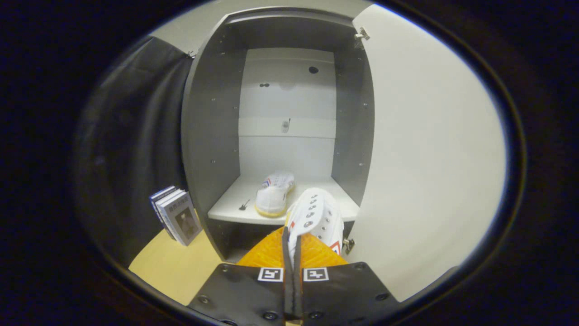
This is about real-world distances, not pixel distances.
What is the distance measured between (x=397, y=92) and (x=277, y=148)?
416 mm

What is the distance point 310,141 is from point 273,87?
262 millimetres

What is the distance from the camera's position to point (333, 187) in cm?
44.1

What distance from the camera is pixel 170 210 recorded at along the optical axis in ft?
1.266

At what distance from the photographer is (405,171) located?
0.167 metres

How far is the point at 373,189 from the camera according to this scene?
0.246 metres

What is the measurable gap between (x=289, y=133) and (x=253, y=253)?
1.492ft

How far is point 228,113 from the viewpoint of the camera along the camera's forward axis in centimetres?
36.9

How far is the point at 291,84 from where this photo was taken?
1.466 ft

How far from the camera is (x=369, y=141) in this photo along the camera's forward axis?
277 millimetres

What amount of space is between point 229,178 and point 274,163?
0.579ft

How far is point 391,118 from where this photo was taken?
188mm

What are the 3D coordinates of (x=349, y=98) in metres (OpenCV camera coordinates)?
(0.159, -0.228, 0.354)

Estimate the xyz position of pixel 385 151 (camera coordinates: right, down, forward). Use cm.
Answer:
(15.5, -3.5, 21.4)

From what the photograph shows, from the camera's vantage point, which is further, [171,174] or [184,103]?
[171,174]

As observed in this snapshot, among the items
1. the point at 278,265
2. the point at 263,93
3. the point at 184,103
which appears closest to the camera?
the point at 278,265

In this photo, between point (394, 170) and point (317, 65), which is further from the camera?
point (317, 65)
